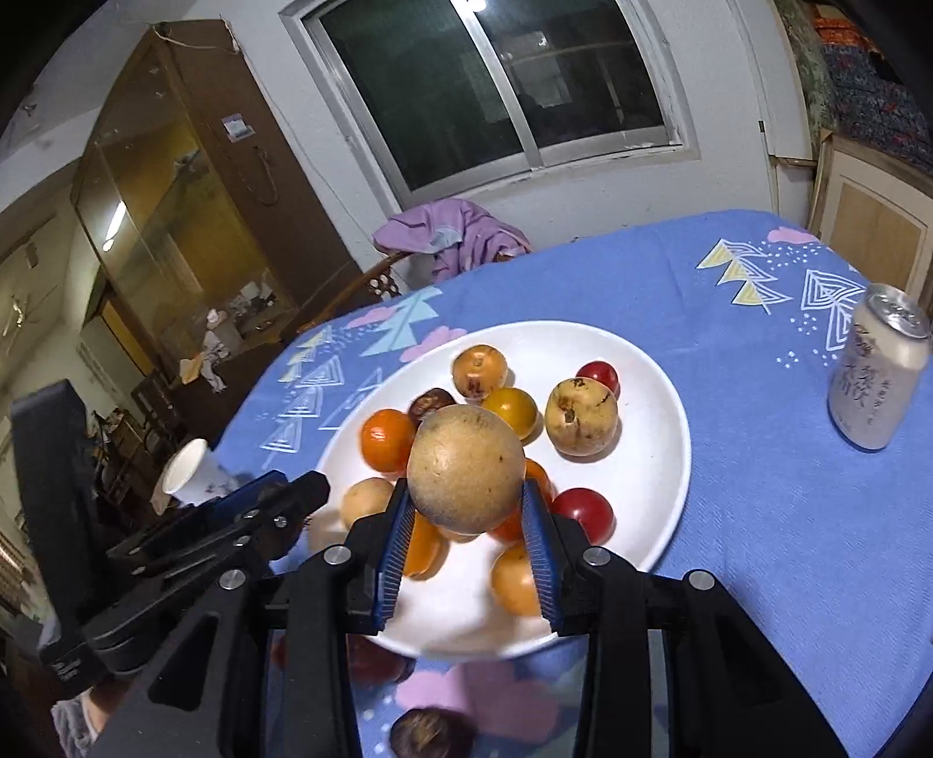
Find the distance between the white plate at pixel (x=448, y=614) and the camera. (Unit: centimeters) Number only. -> 17.0
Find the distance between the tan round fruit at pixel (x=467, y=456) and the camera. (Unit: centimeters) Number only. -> 11.6
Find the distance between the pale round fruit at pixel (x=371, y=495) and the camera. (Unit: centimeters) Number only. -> 21.6
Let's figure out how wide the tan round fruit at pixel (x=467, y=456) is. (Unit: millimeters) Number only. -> 40
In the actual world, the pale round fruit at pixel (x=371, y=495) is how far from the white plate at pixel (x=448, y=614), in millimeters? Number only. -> 88
